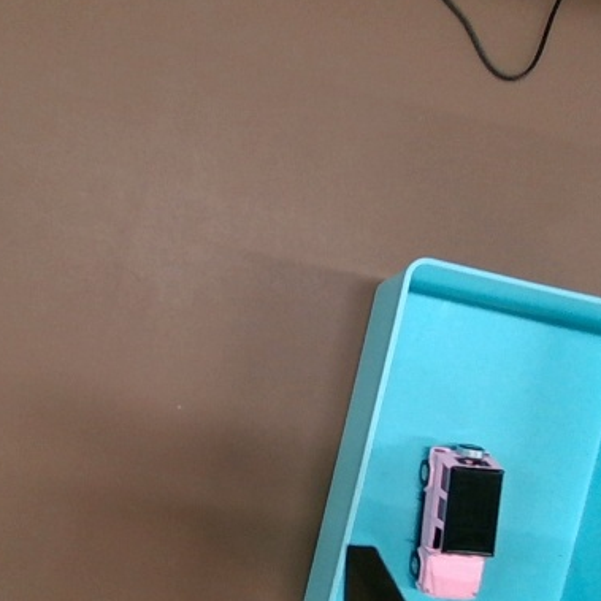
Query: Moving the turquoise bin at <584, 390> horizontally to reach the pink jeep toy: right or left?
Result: left
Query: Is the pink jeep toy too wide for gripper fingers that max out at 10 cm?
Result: no
